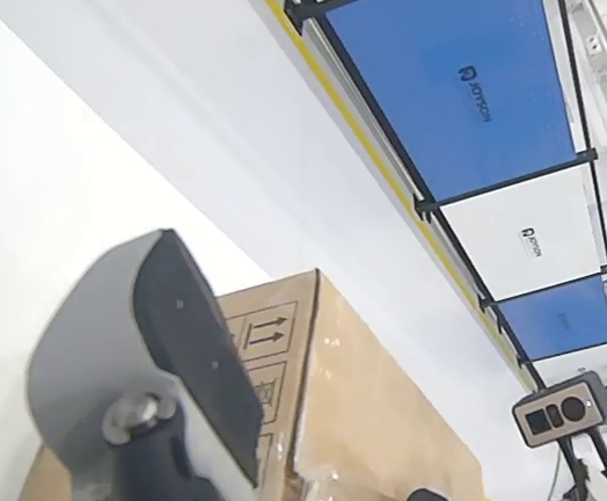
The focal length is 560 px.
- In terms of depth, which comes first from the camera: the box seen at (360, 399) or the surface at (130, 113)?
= box seen at (360, 399)
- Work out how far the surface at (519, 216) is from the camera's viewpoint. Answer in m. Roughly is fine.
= 3.4
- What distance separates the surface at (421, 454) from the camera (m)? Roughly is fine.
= 0.4
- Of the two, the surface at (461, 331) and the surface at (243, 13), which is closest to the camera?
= surface at (243, 13)
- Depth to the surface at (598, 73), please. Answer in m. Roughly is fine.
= 8.3
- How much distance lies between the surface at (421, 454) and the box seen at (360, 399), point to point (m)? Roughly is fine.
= 0.1
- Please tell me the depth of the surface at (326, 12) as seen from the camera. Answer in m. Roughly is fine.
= 2.5
